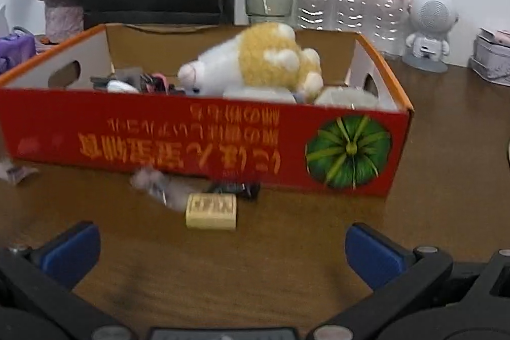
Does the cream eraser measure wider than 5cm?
No

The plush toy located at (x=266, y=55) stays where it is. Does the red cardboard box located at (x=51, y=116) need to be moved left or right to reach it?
Right

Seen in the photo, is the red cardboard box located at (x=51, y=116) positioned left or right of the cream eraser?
Left

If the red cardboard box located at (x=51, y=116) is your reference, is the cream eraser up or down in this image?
Down

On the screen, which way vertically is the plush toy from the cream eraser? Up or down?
Up

